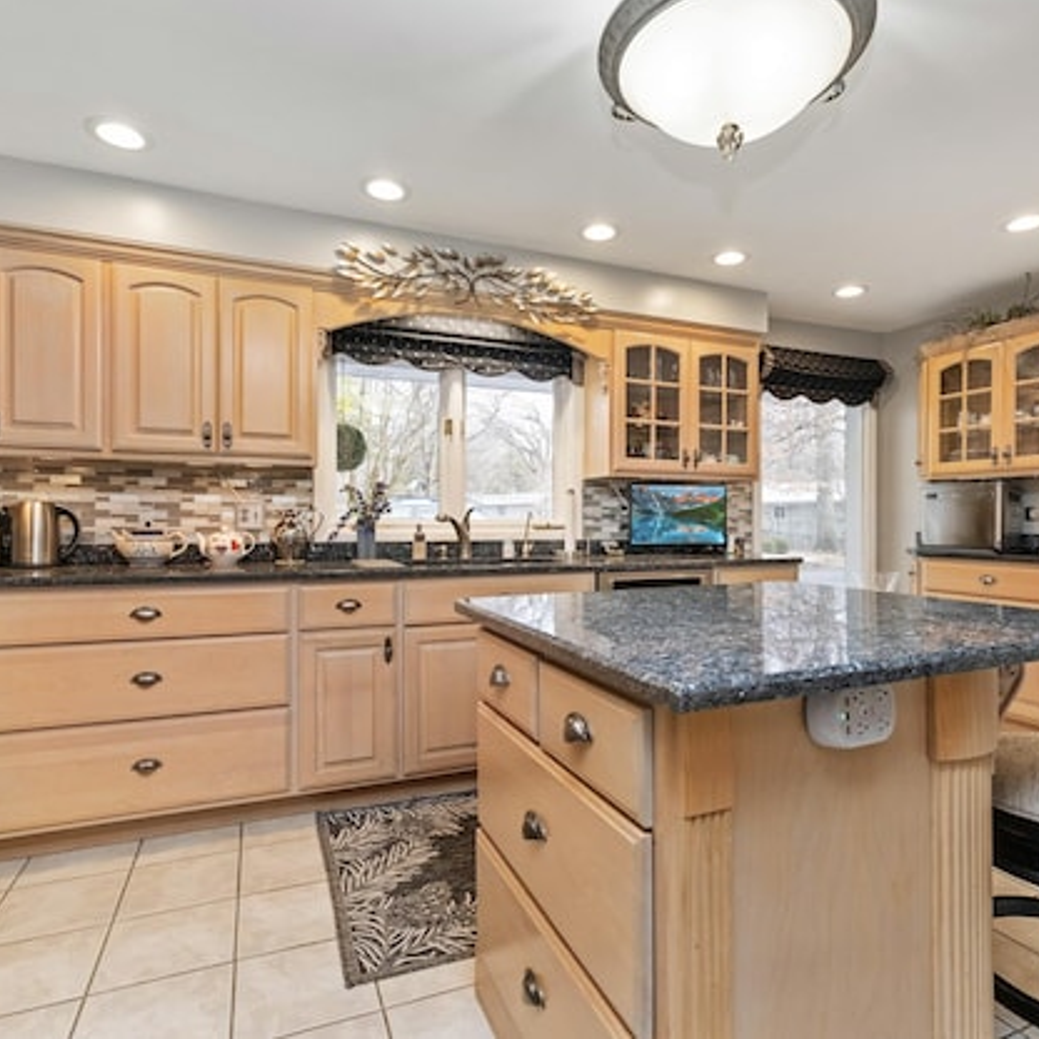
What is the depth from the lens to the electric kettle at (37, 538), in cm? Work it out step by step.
Edge pixels: (2, 536), (81, 535)
Physical span across the view ~ 29.3 cm
Span in the image = sqrt((81 - 2)**2 + (536 - 535)**2) = 79 px
Focal length ~ 690 px
Depth = focal length * physical span / span in the image = 690 * 29.3 / 79 = 255.9 cm
